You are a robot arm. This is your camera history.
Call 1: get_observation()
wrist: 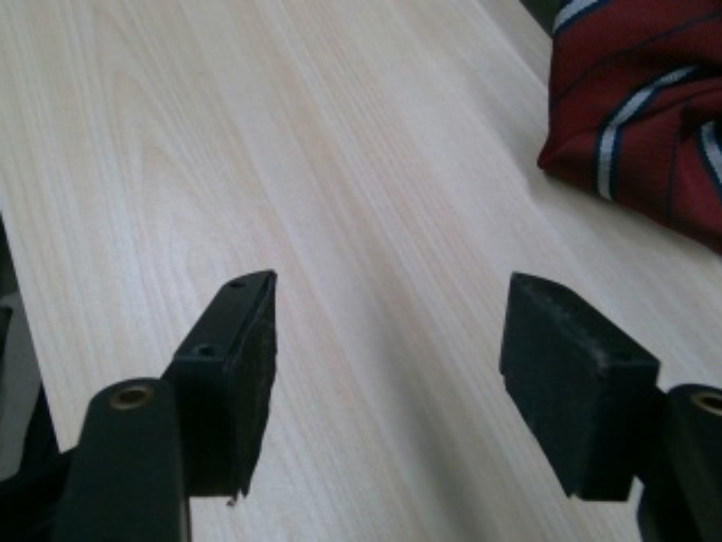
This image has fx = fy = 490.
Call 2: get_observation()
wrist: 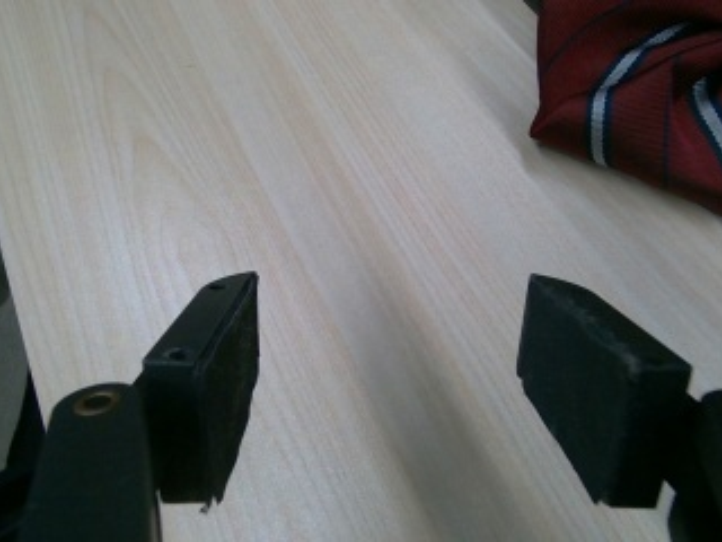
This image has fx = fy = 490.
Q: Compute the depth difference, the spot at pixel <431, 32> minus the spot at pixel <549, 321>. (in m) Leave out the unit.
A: 0.105
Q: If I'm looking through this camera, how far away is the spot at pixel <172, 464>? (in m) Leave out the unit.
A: 0.071
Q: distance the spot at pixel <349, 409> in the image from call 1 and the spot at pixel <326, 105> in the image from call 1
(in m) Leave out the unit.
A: 0.116
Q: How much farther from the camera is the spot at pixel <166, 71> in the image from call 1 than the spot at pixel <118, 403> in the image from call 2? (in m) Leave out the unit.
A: 0.142
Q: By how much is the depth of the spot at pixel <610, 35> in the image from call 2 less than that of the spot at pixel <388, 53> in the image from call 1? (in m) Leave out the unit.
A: 0.048
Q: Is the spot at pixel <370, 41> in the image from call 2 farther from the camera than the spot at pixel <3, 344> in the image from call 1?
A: No
